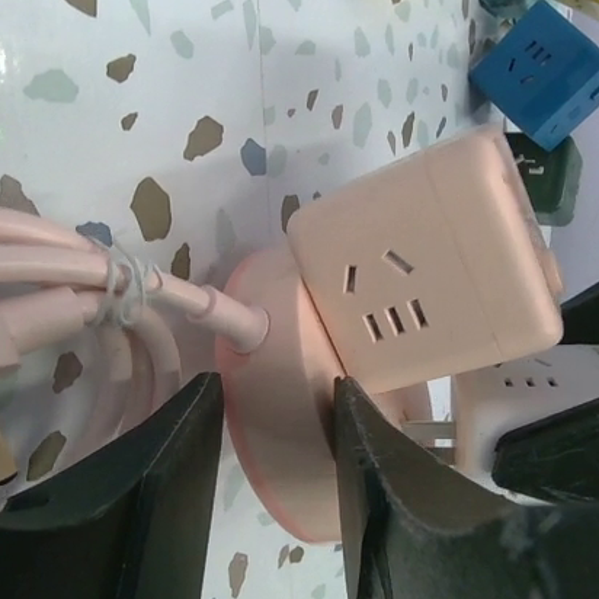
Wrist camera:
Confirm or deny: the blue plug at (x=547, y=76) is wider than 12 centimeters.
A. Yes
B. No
B
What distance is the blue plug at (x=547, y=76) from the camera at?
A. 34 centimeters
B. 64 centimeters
A
